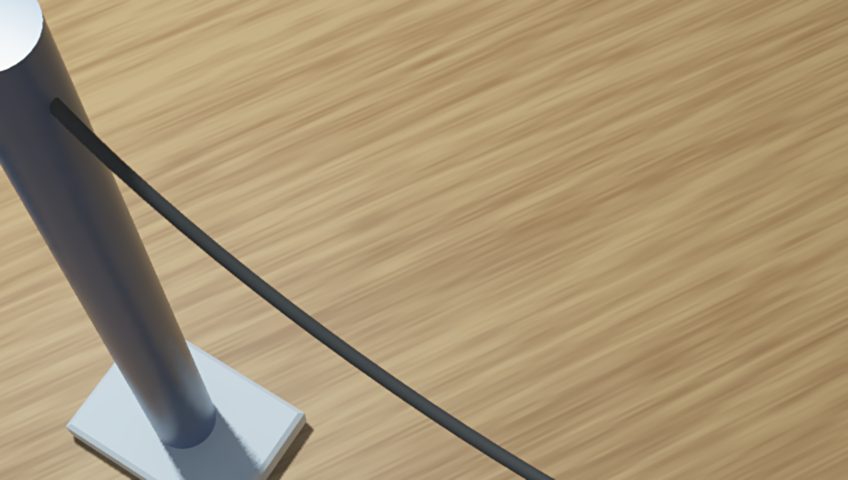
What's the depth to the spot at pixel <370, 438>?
25.1 inches
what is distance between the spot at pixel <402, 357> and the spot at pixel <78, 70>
8.7 inches
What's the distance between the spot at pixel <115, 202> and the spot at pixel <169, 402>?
6.1 inches
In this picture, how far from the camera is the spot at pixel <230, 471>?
24.3 inches
